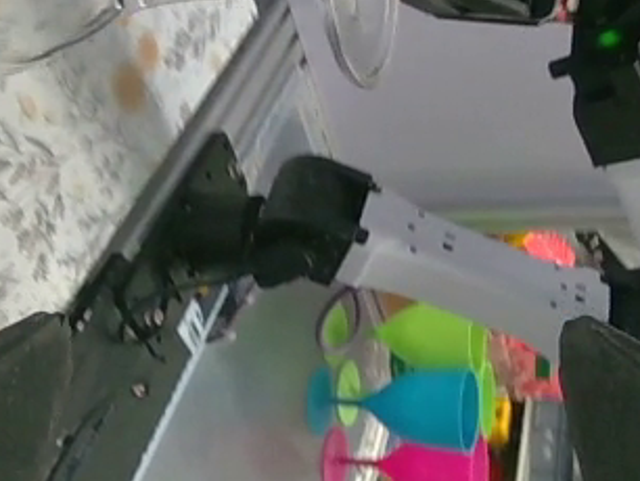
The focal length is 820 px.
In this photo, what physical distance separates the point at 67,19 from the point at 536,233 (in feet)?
2.042

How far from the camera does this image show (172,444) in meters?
0.633

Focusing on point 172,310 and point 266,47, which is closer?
point 172,310

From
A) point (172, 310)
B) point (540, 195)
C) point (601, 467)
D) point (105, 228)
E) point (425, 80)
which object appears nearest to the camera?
point (601, 467)

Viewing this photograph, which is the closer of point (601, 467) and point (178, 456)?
point (601, 467)

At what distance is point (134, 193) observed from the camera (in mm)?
599

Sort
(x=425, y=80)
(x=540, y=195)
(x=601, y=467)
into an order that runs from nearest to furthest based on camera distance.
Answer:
(x=601, y=467) < (x=425, y=80) < (x=540, y=195)

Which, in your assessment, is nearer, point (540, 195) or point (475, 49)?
point (475, 49)

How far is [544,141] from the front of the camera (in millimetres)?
888

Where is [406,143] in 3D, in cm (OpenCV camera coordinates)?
(10.0, -11.3, 93.8)

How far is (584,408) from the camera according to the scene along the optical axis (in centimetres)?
13.3

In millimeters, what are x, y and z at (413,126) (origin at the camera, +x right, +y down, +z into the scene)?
(106, -130, 921)

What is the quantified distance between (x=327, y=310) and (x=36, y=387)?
0.783 metres

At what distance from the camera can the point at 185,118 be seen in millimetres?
662

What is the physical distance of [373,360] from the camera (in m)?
1.013

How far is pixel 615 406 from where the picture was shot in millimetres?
118

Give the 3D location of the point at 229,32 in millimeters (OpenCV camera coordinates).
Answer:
(-82, -189, 733)

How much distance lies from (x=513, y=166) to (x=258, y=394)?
0.394 m

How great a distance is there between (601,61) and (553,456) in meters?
3.891

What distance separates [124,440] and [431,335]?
39.4cm

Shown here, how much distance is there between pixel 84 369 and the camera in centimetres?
53.7

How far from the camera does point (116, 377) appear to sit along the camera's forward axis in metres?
0.567

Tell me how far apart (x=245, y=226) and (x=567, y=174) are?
1.518 feet
